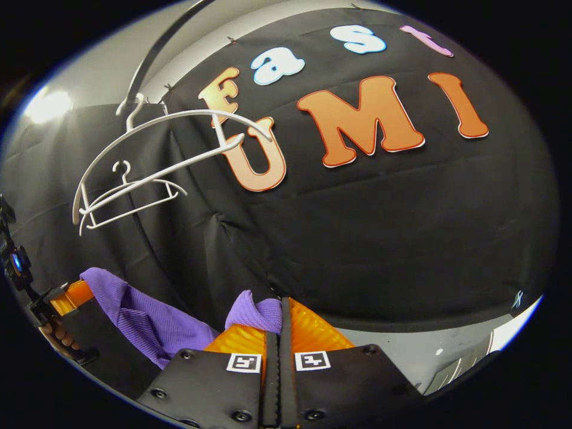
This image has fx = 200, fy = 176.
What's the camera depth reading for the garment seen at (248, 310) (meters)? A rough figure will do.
0.10 m
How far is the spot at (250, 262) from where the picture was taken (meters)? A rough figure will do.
1.05 m
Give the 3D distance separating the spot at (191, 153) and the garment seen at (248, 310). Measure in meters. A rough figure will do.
1.08 m
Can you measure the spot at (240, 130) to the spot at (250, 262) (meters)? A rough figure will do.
0.79 m
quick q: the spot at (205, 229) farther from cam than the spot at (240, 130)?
yep
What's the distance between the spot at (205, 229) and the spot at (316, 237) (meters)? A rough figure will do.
0.58 m
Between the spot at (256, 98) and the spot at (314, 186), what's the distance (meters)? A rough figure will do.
0.51 m
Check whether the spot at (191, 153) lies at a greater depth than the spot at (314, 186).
yep
